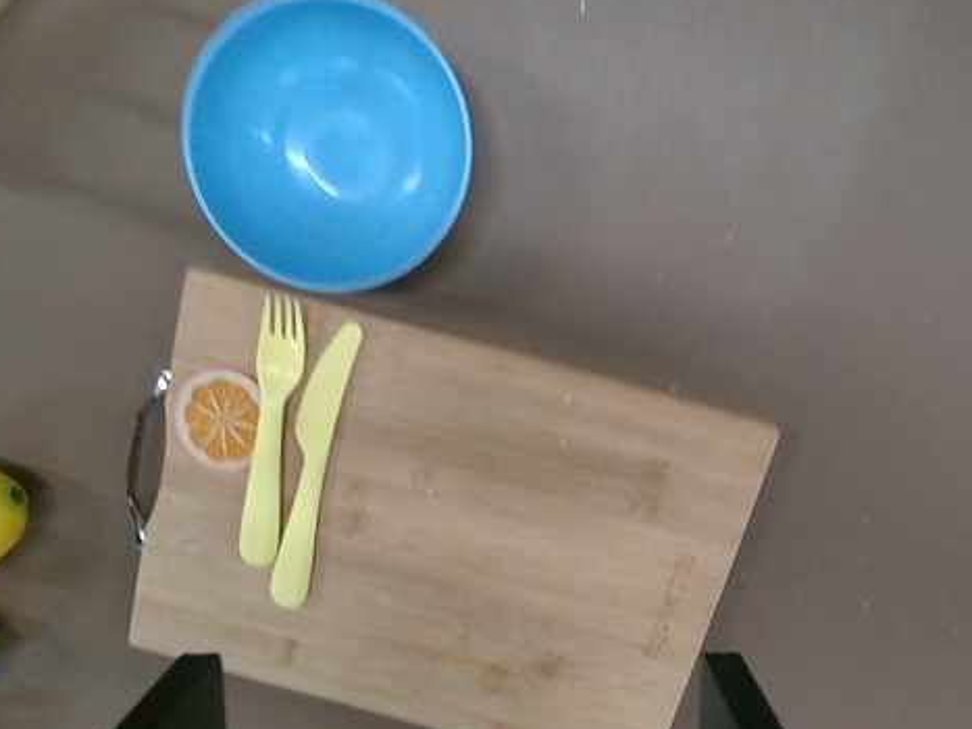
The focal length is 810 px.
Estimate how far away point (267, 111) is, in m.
0.395
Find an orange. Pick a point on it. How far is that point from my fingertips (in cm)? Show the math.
Where the fingertips would meet: pixel (464, 670), depth ≈ 16.4 cm
Orange: pixel (219, 398), depth ≈ 44.1 cm
Forward = object depth - fingertip depth = 44.1 - 16.4 = 27.7 cm
Right of the fingertips ≈ -15.1 cm
Down from the fingertips ≈ -4.4 cm
Total distance = √(forward² + right² + down²) = √(27.7² + (-15.1)² + (-4.4)²) = 31.9 cm
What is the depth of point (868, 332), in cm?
43.3
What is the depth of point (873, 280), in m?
0.426
